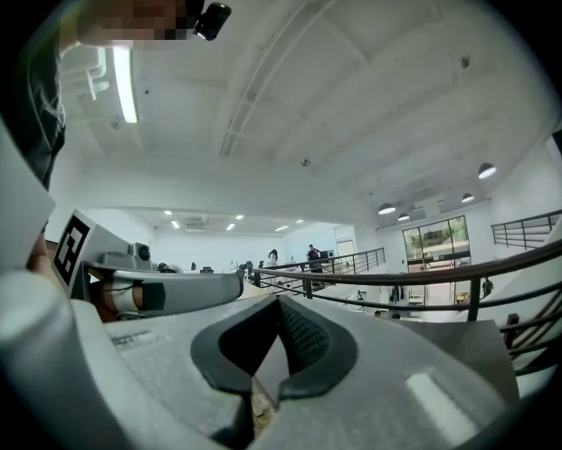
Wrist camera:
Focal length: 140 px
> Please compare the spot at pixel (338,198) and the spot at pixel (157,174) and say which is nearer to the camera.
The spot at pixel (157,174)
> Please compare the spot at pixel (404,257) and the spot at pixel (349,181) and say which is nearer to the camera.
The spot at pixel (349,181)
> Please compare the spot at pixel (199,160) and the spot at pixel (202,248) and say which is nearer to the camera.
The spot at pixel (199,160)
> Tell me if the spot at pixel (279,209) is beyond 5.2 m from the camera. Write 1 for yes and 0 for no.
0
